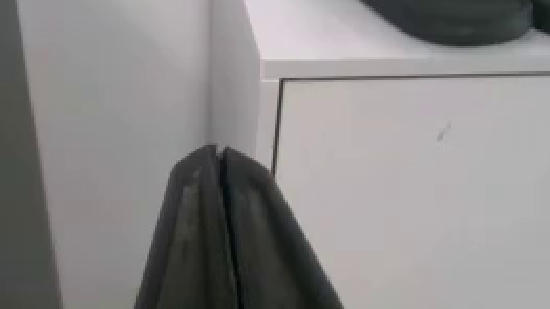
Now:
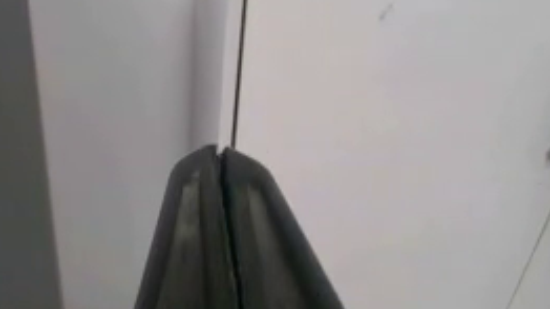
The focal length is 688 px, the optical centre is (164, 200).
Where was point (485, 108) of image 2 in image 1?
out of view
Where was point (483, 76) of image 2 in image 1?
out of view
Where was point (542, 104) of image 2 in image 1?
out of view
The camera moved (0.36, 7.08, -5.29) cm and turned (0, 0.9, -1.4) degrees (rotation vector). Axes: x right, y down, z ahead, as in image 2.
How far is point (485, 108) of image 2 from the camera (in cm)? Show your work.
In image 1: out of view, so can't triangulate
Depth: about 38.8 cm
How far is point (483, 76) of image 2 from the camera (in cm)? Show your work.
In image 1: out of view, so can't triangulate
Depth: about 37.6 cm
